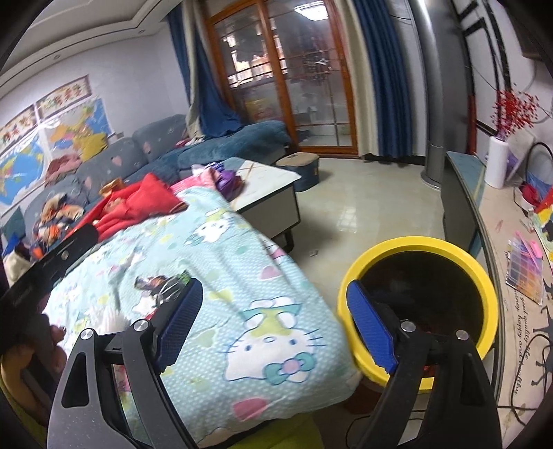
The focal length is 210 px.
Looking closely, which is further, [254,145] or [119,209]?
[254,145]

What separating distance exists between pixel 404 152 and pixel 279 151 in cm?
131.7

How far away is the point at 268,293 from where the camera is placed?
0.256m

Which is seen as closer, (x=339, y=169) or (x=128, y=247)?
(x=128, y=247)

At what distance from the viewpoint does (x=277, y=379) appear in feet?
0.538

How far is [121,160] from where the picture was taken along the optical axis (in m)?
2.032

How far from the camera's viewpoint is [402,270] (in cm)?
34.4

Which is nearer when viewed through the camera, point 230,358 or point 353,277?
point 230,358

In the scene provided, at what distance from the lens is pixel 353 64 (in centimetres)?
129.8

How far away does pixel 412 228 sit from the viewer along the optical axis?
3.433 ft

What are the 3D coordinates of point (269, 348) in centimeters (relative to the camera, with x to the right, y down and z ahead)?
(-0.5, 12.3, 18.9)

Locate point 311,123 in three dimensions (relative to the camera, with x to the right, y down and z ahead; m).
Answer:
(0.426, -1.218, 2.252)

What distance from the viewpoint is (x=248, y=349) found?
0.639 ft

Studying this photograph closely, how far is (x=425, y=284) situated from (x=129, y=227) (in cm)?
76.4

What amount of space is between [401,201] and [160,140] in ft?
9.543

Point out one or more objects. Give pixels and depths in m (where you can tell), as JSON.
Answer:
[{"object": "wrappers", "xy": [160, 283], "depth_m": 0.301}, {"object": "round stool", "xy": [300, 165], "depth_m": 1.525}, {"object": "white coffee table", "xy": [270, 180], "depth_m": 0.913}, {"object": "yellow-rimmed bin", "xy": [414, 243], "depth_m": 0.321}, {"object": "long TV cabinet", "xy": [484, 214]}]

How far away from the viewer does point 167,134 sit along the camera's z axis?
2520 mm

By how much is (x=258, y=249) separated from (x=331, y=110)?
223.6 cm
